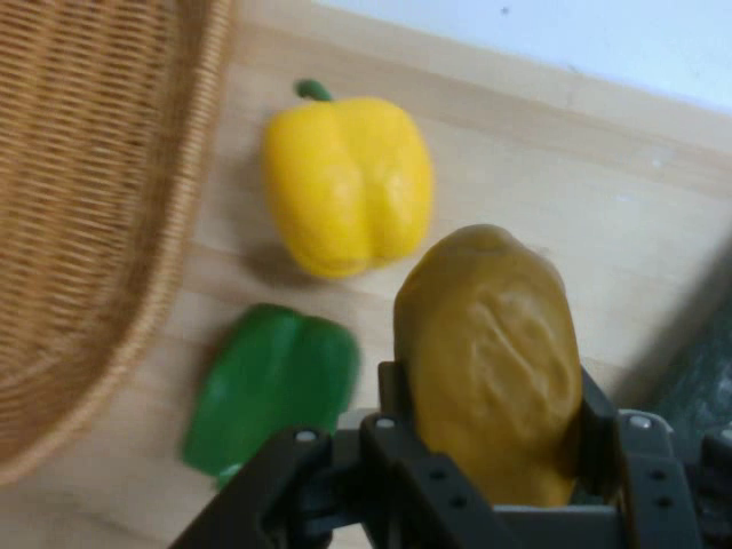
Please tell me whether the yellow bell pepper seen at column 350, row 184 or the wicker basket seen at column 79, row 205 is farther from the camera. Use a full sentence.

In terms of distance to the camera, between the yellow bell pepper seen at column 350, row 184 and the wicker basket seen at column 79, row 205 the larger belongs to the wicker basket.

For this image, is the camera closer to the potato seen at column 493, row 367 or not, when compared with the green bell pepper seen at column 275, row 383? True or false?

true

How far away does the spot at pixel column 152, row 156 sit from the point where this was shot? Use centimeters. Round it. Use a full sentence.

The depth of the spot at pixel column 152, row 156 is 34 centimeters.

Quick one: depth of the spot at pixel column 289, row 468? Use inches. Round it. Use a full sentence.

Relative to the camera, the spot at pixel column 289, row 468 sits at a depth of 5 inches.

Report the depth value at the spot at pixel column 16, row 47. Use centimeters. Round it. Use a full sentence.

The distance from the camera to the spot at pixel column 16, row 47 is 35 centimeters.

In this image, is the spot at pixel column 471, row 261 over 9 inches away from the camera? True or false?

false

